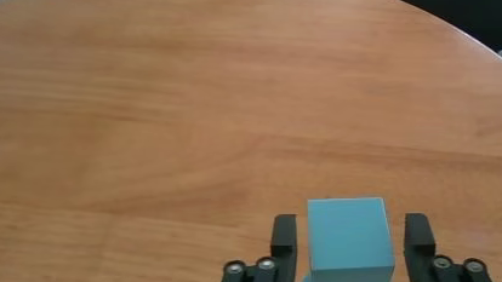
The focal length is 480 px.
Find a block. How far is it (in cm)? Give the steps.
Location: (349, 241)
Edges: (309, 253), (391, 250)
Apparent size = √((391 - 309)² + (253 - 250)²) = 82 px
True size ≈ 2.8 cm
Depth = focal length · true size / apparent size = 480 · 2.8 / 82 = 16.4 cm
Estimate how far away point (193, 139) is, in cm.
32.8
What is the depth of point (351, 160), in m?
0.32
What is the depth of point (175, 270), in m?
0.26
